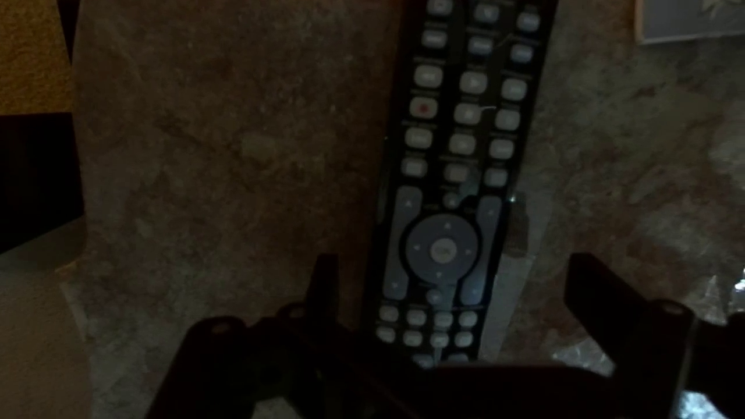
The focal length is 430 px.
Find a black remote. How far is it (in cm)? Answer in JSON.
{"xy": [472, 44], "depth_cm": 13.1}
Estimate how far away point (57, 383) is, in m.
0.801
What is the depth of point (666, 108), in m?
0.173
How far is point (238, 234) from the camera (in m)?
0.169
